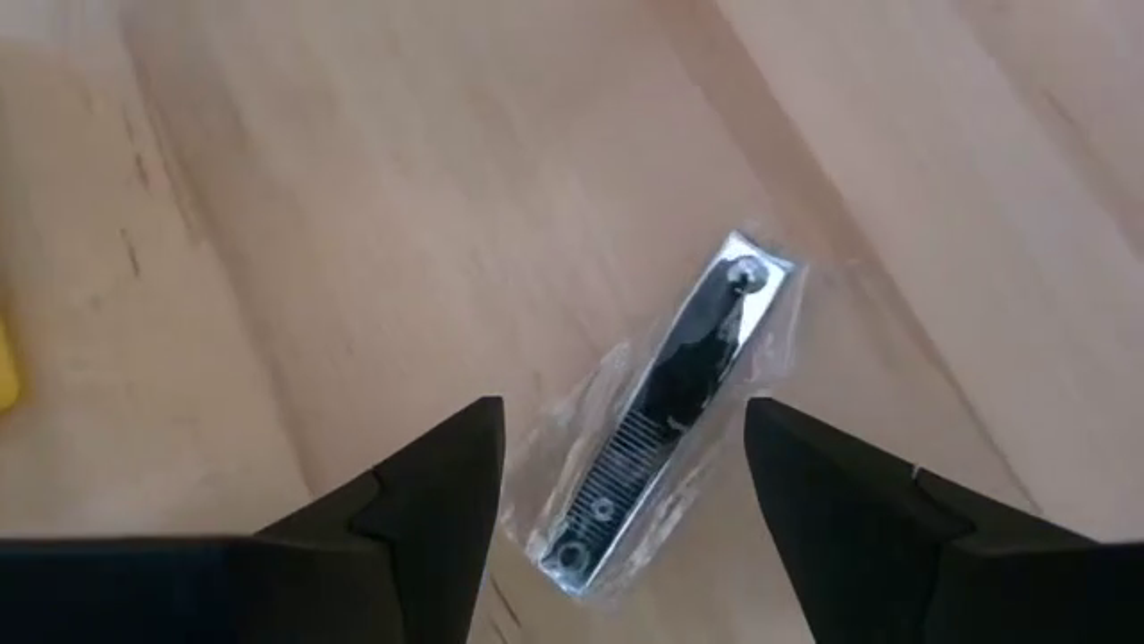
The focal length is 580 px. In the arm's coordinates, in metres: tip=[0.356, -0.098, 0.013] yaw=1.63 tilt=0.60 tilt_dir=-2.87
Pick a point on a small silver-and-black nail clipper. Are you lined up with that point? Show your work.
Small silver-and-black nail clipper: at (671, 421)
Spot straight below the gripper: (633, 431)
Gap right in the picture ≈ 0.008 m
Gap up in the picture ≈ 0.002 m
Picture right, in the arm's axes = (cos(yaw), sin(yaw)) = (cos(1.63), sin(1.63)) = (-0.059, 0.998)
Picture up, in the arm's axes = (-sin(yaw), cos(yaw)) = (-0.998, -0.059)
Move = gap right × picture right + gap up × picture up = 0.008 × (-0.059, 0.998) + 0.002 × (-0.998, -0.059) = (-0.002, 0.008) m
Goal = tip + move = (0.356, -0.098) + (-0.002, 0.008) = (0.354, -0.090) m
Distance to move = √((-0.002)² + 0.008²) = 0.008 m
Lined up (within 0.02 m)? 0.008 < 0.02, so yes
